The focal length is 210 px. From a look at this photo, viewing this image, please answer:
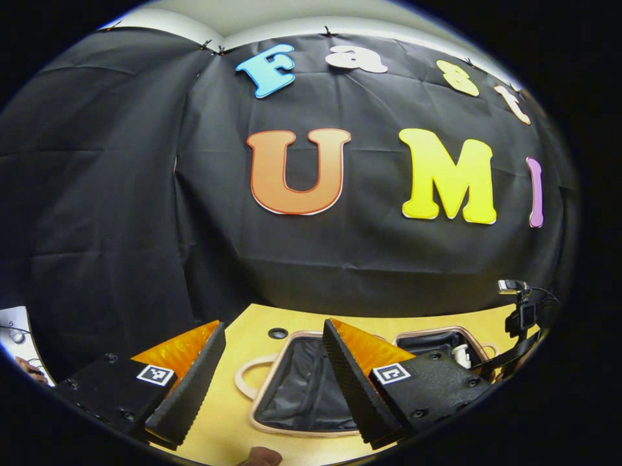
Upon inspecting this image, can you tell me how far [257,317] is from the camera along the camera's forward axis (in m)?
0.504

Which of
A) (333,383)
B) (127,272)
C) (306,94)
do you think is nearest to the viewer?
(333,383)

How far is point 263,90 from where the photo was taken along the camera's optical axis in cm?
52.8

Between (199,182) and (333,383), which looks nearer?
(333,383)

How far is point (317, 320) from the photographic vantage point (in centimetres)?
52.3

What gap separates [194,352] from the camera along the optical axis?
0.266ft

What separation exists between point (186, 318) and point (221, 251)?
288 millimetres

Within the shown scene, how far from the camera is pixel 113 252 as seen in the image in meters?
0.370

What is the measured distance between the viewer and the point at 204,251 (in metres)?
0.579

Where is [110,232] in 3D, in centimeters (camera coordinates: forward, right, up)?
(36.2, -54.4, 0.6)

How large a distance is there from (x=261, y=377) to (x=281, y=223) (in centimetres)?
42.3

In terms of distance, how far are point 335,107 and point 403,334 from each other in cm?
69.2

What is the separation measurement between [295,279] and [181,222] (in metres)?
0.400

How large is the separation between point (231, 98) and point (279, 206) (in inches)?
19.23

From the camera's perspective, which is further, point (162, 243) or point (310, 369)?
point (162, 243)

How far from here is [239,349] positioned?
0.355m

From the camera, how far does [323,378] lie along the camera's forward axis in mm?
264

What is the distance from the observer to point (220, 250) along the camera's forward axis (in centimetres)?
57.5

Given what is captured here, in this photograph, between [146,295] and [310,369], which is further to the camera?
[146,295]

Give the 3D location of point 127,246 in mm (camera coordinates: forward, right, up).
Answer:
(404, -509, -42)

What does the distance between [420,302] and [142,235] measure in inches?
33.21

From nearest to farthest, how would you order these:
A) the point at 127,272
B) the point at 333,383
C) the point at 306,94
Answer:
1. the point at 333,383
2. the point at 127,272
3. the point at 306,94

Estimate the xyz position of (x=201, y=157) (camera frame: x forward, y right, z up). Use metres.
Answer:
(0.523, -0.326, 0.267)
